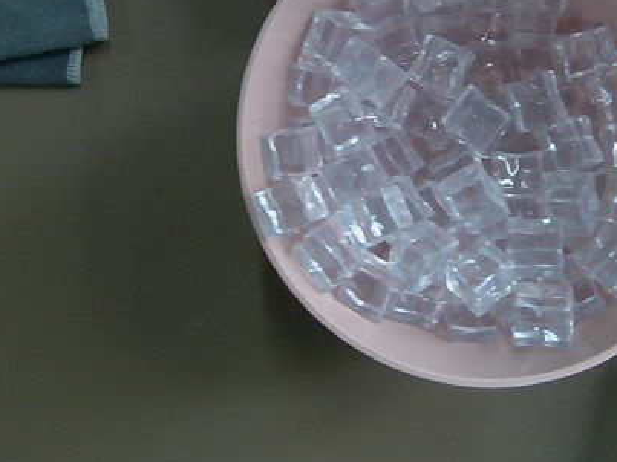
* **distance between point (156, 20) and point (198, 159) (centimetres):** 8.1
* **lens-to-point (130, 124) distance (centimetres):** 39.7
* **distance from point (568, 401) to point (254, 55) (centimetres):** 23.7
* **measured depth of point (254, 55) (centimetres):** 29.7
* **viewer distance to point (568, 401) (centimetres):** 36.5
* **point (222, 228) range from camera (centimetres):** 39.2
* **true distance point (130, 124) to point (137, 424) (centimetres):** 16.5
